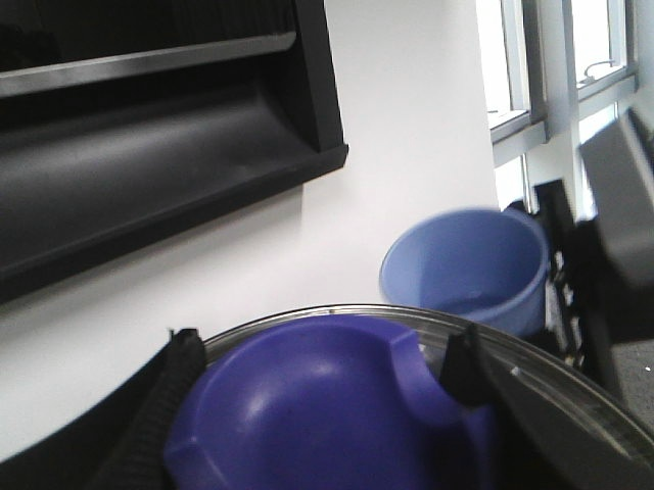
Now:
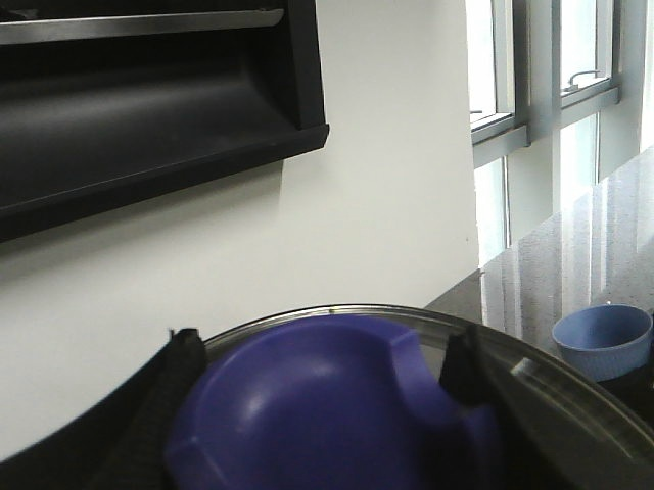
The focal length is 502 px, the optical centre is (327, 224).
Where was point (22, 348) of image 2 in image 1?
[53, 395]
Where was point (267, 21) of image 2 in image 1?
[279, 46]
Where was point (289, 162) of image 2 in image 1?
[310, 185]
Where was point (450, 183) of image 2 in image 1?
[472, 190]
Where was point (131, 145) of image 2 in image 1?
[151, 183]
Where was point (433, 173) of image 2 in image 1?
[455, 181]
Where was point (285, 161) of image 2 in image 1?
[305, 185]
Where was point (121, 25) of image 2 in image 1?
[134, 63]
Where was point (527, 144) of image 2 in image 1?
[546, 140]
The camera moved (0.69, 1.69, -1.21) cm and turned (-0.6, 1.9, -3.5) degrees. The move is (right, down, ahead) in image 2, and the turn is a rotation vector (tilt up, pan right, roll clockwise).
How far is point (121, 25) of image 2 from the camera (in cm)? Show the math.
In image 1: (134, 63)
Lens distortion: small
Corrected for the turn = (134, 63) rotated by (0.6, -1.9, 3.5) degrees = (125, 43)
Disparity in y = 43 - 25 = 18 px
Pixels from centre = 43 - 224 = -181 px
Depth = (focal length * move down - pixels from centre * move ahead) / disparity = (502 * 1.69 - (-181) * (-1.21)) / 18 = (848.38 - 219.01) / 18 = 629.37 / 18 = 35.0 cm
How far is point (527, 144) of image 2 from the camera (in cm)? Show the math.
In image 1: (546, 140)
Lens distortion: small
Corrected for the turn = (546, 140) rotated by (0.6, -1.9, 3.5) degrees = (532, 149)
Disparity in x = 532 - 527 = 5 px, too small to triangulate
Depth ≈ 160.4 cm
